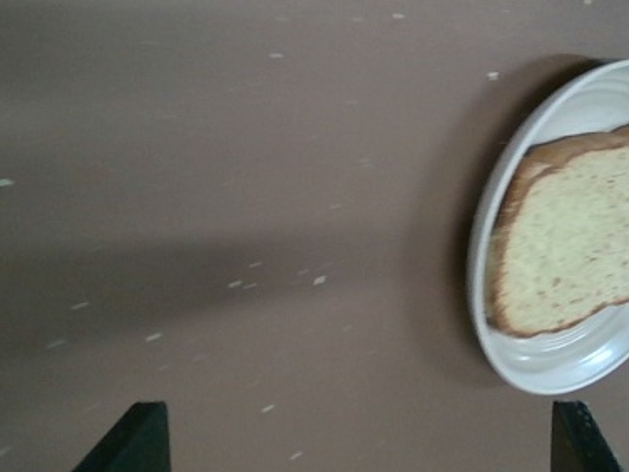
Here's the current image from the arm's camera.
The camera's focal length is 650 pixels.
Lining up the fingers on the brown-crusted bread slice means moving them 10.4 centimeters to the right and 0.8 centimeters up.
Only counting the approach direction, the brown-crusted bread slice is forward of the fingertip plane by 19.4 centimeters.
